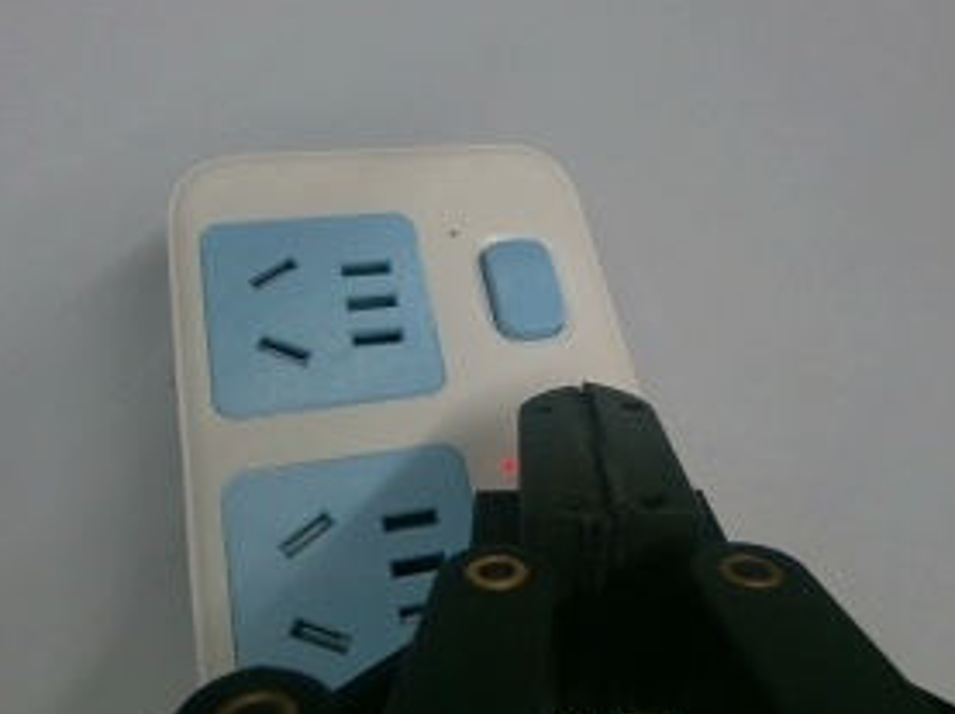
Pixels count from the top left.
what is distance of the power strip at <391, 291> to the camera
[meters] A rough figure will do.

It's 0.12 meters away.

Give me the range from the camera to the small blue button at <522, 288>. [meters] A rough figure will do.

0.12 meters, roughly.

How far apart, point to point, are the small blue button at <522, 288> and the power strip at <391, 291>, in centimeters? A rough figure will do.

The distance is about 2 centimeters.

